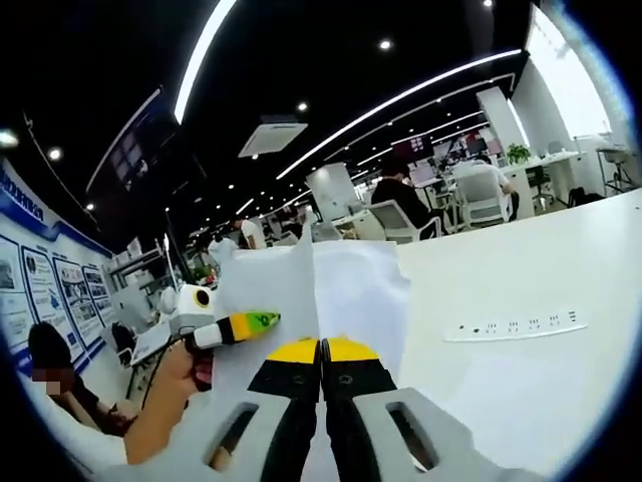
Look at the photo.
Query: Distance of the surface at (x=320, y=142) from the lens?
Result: 14.7 feet
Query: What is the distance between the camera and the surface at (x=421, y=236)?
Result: 5.7 feet
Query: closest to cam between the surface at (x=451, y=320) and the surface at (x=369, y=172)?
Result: the surface at (x=451, y=320)
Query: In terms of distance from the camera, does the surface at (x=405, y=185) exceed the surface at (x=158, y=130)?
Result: yes
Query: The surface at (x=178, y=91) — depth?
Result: 4.0 feet
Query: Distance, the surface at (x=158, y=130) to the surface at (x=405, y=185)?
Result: 5.5 feet
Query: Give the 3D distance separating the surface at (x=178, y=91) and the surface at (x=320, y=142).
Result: 12.0 feet
